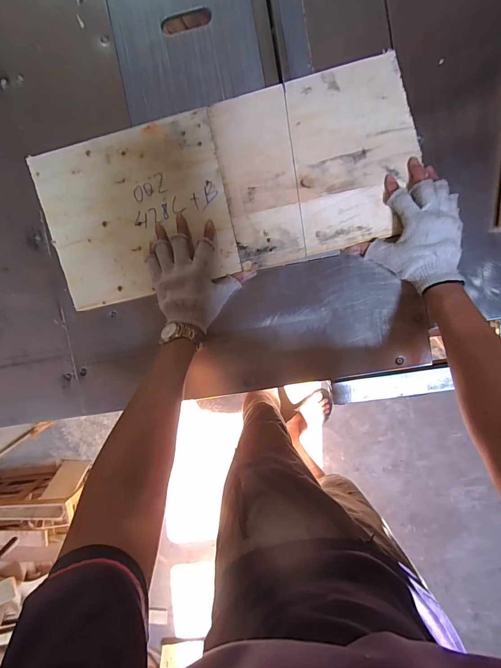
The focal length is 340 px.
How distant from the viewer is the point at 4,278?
0.574 meters

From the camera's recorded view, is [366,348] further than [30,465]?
No

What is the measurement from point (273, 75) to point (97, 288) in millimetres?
421

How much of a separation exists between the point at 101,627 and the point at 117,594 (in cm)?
2.1

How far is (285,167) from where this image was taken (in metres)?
0.507

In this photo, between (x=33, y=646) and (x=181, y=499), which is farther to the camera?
(x=181, y=499)

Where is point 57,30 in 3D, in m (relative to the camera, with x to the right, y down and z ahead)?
(-0.293, -0.460, 0.517)

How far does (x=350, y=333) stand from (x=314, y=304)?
0.238 ft

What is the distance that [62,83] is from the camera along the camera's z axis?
20.61 inches

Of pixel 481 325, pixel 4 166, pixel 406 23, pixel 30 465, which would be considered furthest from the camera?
pixel 30 465

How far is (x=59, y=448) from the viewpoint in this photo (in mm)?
1365

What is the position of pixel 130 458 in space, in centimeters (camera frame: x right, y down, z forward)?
(-13.0, 13.5, 37.0)

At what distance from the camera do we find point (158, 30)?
513 mm

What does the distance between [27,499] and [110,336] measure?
41.20 inches

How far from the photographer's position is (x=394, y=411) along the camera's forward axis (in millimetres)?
1229

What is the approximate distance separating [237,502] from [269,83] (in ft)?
2.173

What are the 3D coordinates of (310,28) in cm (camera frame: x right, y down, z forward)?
(8.7, -44.7, 49.9)

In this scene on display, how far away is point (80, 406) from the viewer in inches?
23.07

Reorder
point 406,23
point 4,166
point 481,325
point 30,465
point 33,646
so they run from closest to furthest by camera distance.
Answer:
point 33,646
point 481,325
point 406,23
point 4,166
point 30,465

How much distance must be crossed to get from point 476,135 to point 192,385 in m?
0.561

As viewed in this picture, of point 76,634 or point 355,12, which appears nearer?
point 76,634

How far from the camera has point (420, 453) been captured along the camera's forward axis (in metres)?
1.215

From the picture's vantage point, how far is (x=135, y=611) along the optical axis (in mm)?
247
